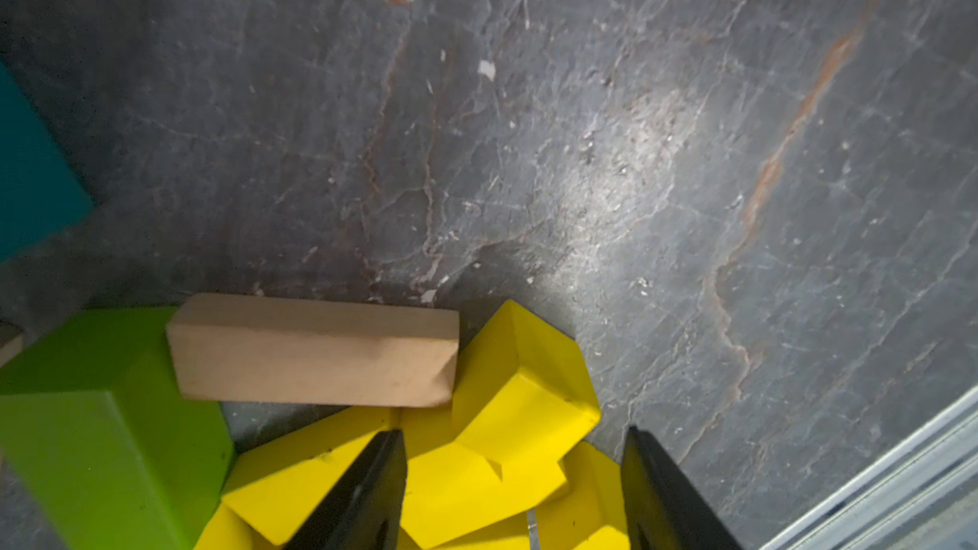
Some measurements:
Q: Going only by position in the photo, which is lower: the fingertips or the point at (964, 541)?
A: the point at (964, 541)
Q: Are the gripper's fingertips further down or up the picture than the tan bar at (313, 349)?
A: down
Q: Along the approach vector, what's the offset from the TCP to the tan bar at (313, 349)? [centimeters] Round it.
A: about 2 cm
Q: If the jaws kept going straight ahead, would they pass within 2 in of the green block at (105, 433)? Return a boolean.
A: false
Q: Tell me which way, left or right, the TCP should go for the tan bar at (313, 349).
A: left
